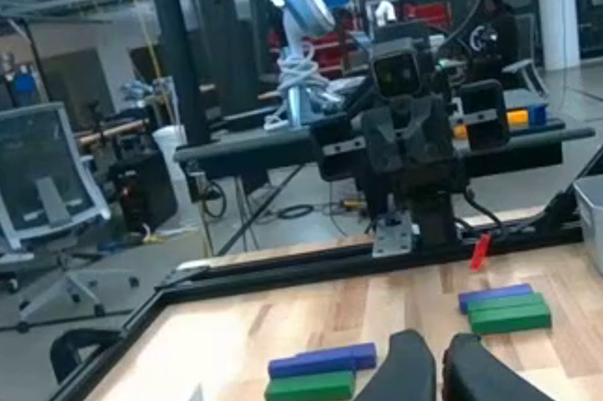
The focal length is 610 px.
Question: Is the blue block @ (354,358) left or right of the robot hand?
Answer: left

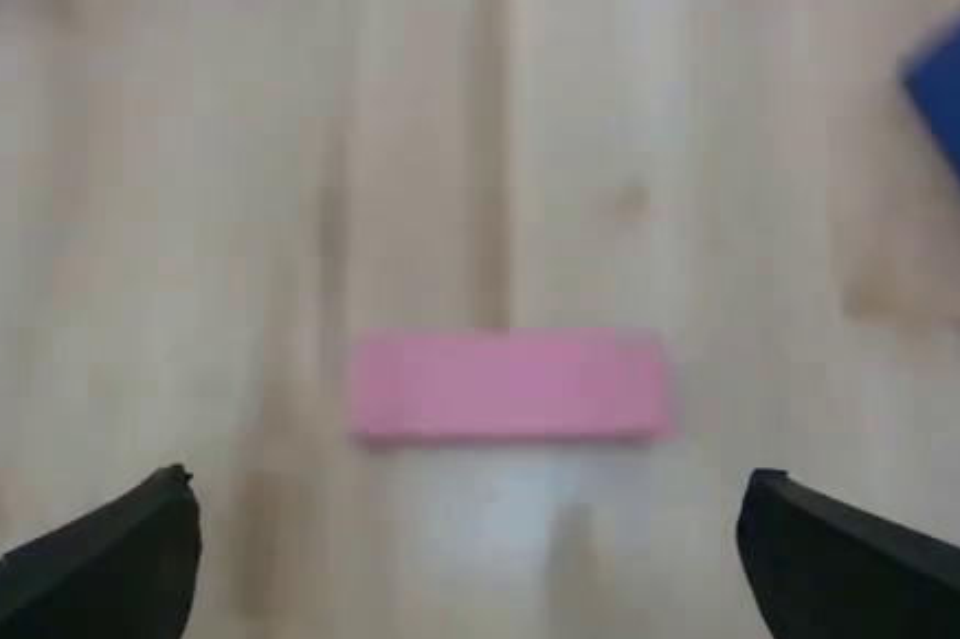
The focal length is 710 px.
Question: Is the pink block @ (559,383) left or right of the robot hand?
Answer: right

